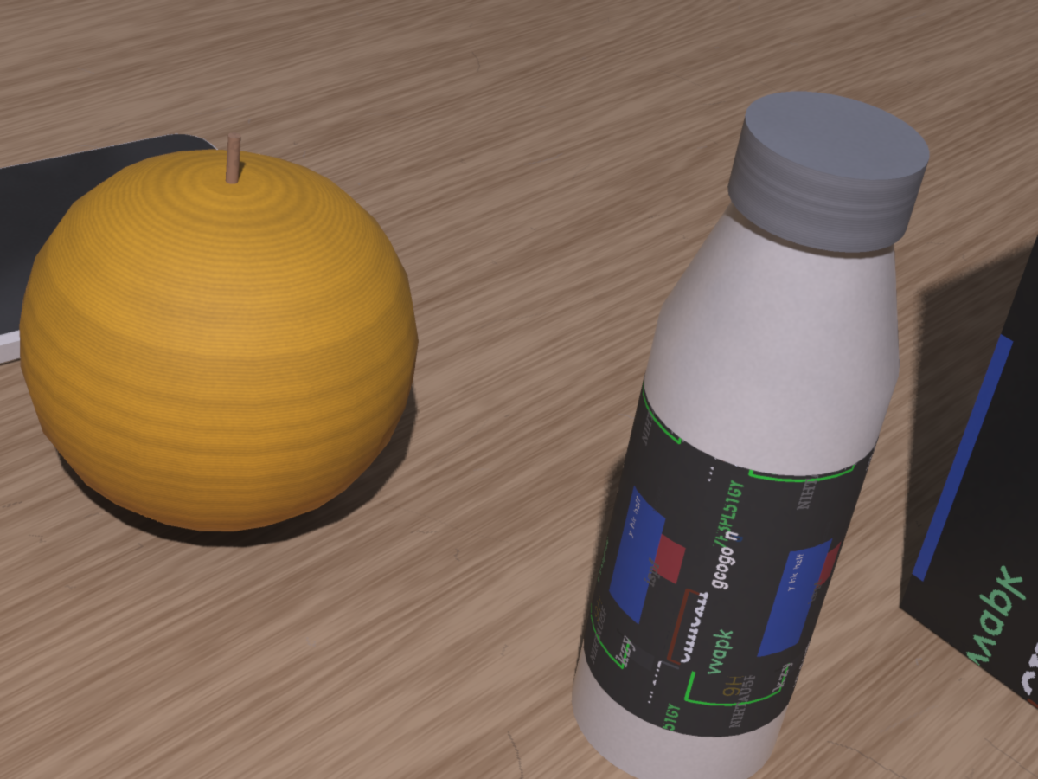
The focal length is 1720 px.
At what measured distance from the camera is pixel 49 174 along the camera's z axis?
1.547 feet

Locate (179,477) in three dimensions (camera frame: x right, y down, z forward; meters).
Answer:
(-0.066, 0.017, 0.337)

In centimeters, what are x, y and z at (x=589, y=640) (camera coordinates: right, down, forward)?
(1.4, 4.9, 33.5)

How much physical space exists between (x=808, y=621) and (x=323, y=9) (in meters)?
0.362

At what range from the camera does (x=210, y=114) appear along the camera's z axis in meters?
0.531

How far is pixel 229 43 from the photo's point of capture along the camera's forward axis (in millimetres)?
575

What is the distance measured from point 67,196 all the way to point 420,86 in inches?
5.78

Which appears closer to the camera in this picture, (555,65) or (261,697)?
(261,697)

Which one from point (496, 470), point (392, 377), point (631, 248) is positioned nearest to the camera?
point (392, 377)

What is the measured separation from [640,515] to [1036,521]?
0.311ft

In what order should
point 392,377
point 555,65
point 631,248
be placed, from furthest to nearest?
point 555,65
point 631,248
point 392,377

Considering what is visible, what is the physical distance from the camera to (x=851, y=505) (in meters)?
0.305

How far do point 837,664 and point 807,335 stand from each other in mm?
116

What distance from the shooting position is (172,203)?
1.109ft

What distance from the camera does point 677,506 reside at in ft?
0.983

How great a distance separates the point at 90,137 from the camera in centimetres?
50.9

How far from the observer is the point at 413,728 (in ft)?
1.103

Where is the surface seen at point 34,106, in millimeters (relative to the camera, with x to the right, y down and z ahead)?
(-146, -85, 519)

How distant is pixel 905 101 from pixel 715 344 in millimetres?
364

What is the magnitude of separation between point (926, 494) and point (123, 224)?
0.207m

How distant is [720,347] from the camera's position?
28.3cm

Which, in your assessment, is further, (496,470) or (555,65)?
(555,65)
